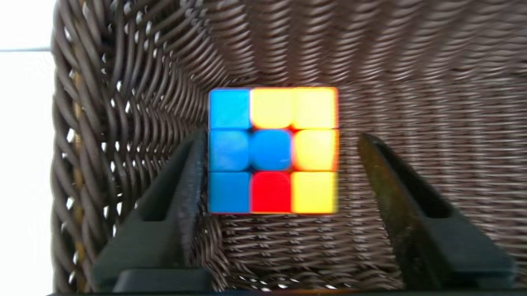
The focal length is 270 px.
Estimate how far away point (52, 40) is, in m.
0.085
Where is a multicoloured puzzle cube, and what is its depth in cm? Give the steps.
Position in the image: (273, 124)
Opposite edges: (209, 150), (338, 150)
Size in pixels = 338 - 209 = 129 px
Real size ≈ 5.8 cm
Distance from the camera = focal length · real size / size in pixels = 270 · 5.8 / 129 = 12.1 cm
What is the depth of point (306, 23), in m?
0.129
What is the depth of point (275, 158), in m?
0.119
